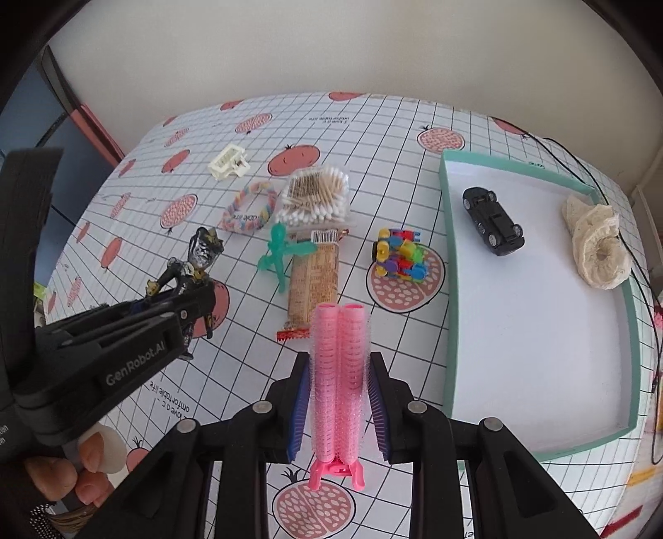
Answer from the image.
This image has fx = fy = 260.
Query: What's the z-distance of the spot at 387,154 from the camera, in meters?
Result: 0.275 m
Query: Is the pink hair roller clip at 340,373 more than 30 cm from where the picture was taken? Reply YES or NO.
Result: NO
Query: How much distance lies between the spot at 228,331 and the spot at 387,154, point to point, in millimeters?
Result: 266 mm
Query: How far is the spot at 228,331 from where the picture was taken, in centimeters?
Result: 22.0 cm
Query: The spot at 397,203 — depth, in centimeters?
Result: 24.3 cm
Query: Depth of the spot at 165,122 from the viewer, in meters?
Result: 0.532 m
